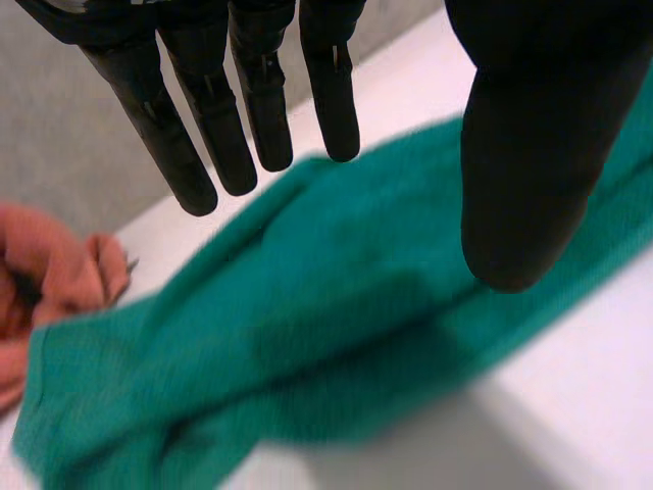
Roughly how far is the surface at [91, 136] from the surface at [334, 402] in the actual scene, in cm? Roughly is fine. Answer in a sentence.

I'd say 61 cm.

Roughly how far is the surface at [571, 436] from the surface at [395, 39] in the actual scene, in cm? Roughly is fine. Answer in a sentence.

I'd say 76 cm.

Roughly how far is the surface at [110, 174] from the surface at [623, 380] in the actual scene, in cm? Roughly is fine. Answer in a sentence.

I'd say 71 cm.

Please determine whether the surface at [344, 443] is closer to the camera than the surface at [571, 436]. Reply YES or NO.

NO.

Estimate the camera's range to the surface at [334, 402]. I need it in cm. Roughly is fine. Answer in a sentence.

It's 21 cm away.

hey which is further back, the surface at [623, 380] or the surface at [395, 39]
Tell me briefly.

The surface at [395, 39], I'd say.

